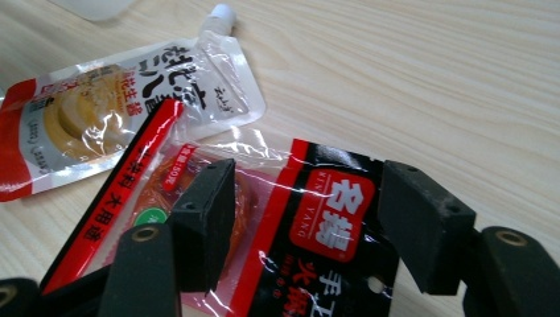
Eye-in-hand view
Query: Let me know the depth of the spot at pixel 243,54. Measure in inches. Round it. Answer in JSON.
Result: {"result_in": 8}
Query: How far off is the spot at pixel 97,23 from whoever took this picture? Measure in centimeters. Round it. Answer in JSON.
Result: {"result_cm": 24}
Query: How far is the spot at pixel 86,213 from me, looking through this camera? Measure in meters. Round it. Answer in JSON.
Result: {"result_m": 0.14}
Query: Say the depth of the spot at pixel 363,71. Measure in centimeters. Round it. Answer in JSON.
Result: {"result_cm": 19}
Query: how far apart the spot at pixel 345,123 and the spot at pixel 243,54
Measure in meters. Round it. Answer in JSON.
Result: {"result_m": 0.09}
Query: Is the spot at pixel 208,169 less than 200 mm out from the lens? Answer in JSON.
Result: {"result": true}
